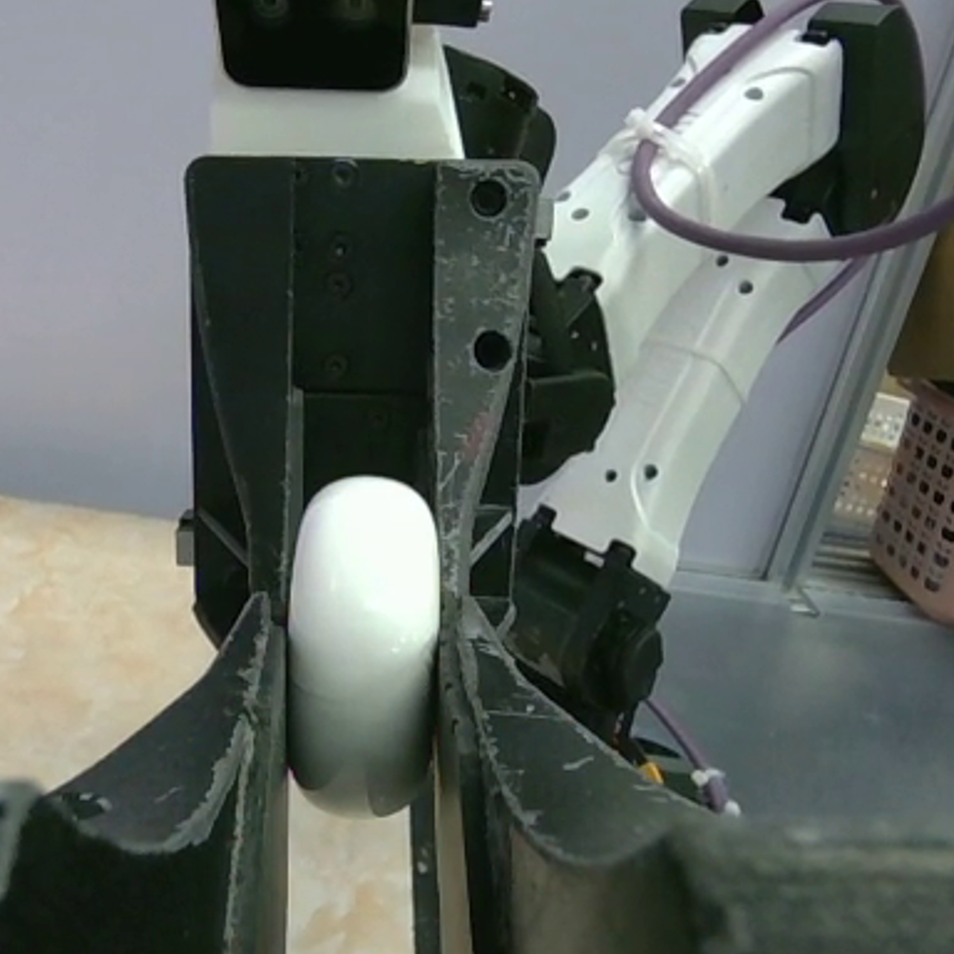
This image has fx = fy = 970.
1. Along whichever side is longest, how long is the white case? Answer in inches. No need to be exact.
approx. 2 inches
